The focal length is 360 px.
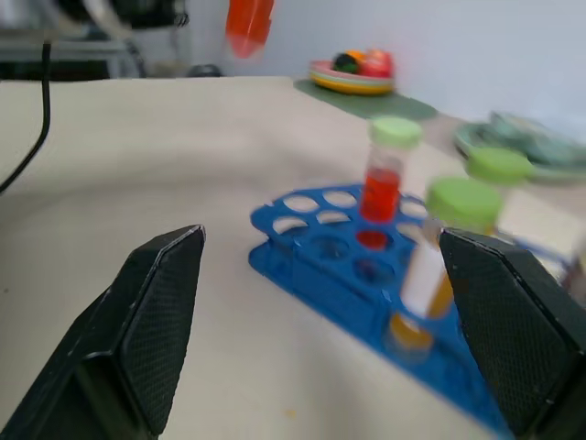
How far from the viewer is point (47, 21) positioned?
226 millimetres

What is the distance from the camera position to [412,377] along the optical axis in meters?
0.22

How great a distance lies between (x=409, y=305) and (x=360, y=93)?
654mm

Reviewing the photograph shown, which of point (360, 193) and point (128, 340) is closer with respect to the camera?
point (128, 340)

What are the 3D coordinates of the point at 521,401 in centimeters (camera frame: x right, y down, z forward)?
(4.3, 3.3, 6.6)

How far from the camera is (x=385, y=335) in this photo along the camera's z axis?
226mm

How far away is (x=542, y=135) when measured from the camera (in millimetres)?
465

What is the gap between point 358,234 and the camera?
0.885ft

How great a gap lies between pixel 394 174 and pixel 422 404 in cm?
14.8

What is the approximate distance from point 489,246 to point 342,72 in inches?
29.90

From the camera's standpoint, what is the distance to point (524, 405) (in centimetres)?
6.6

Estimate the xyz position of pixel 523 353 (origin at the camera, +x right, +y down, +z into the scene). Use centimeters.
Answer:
(4.4, 2.4, 6.6)

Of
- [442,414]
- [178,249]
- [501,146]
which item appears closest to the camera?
[178,249]

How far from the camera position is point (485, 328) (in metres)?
0.08

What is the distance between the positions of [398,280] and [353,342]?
52mm

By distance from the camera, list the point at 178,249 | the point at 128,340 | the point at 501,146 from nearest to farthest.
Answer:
the point at 128,340, the point at 178,249, the point at 501,146

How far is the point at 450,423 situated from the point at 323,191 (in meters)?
0.19

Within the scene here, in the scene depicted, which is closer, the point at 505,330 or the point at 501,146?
the point at 505,330

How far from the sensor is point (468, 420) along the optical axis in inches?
7.90

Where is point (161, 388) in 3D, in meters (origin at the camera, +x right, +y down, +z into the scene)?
(-0.024, 0.032, 0.069)

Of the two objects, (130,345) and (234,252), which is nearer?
(130,345)

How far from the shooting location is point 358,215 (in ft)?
0.94

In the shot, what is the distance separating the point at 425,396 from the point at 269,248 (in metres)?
0.16
